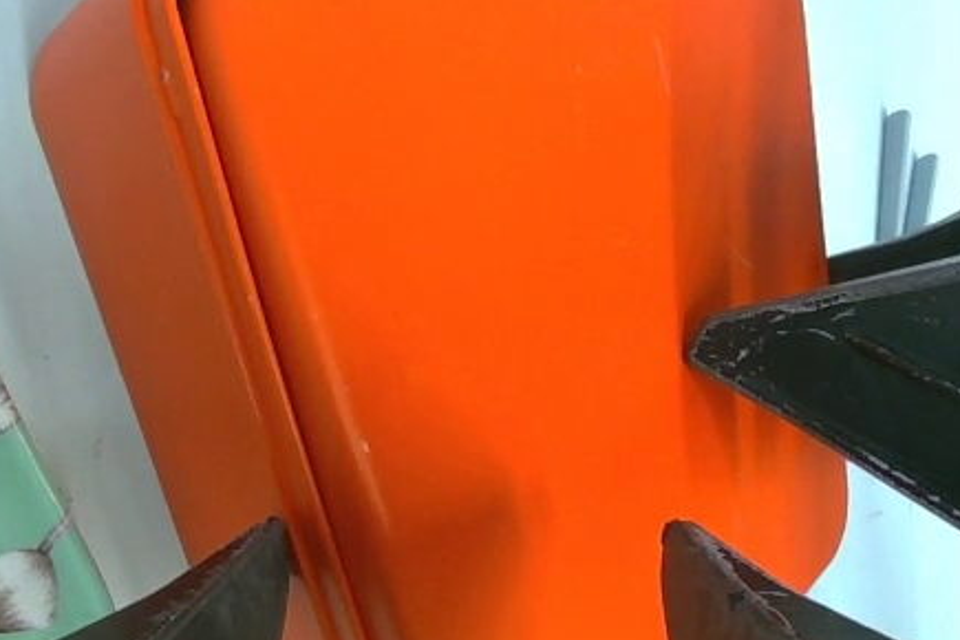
Operator: Is the offset between the orange box at <420, 179> and the gripper's pointing line at most 2 centimeters?
Robot: No.
Operator: fingertips short of the orange box at <420, 179> after moving the gripper 7 centimeters forward?
Robot: No.
